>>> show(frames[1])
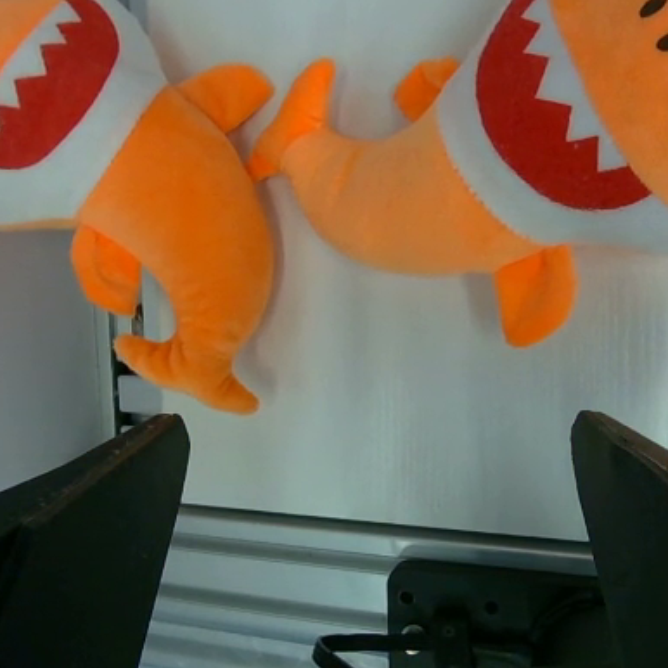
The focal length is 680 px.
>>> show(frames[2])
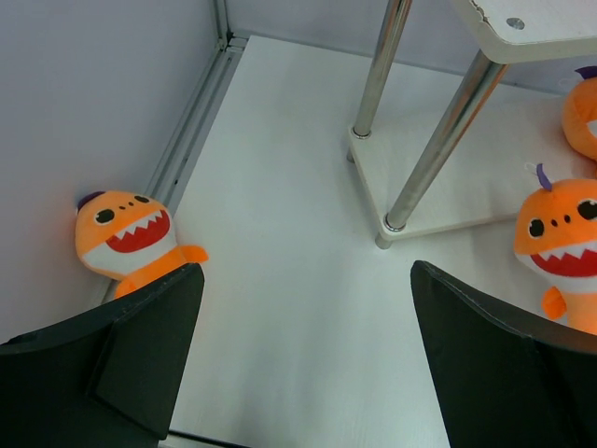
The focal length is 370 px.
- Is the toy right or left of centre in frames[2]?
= left
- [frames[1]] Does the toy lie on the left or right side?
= left
